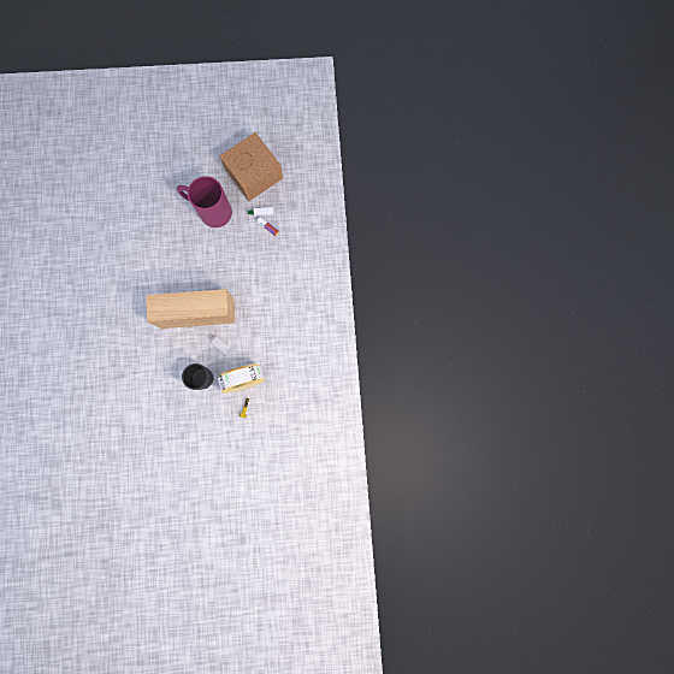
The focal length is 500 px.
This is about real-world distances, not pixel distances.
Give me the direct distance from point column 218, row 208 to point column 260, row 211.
Approx. 10.2 centimeters.

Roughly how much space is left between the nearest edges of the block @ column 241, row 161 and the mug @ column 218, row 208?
Approx. 3.5 centimeters.

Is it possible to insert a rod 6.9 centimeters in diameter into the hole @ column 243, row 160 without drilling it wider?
No.

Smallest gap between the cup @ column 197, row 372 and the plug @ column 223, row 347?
Approx. 4.2 centimeters.

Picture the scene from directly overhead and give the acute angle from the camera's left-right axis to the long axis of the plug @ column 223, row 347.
Approx. 41°.

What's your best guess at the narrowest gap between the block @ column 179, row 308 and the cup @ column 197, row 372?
Approx. 8.2 centimeters.

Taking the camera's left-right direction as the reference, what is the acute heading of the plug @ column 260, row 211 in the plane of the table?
Approx. 5°.

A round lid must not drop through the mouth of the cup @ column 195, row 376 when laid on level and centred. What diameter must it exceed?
Approx. 4.4 centimeters.

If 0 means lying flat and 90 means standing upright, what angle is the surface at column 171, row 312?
Approx. 1°.

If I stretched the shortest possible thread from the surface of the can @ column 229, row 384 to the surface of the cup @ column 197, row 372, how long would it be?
Approx. 1.5 centimeters.

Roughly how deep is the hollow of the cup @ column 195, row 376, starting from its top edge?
Approx. 5.3 centimeters.

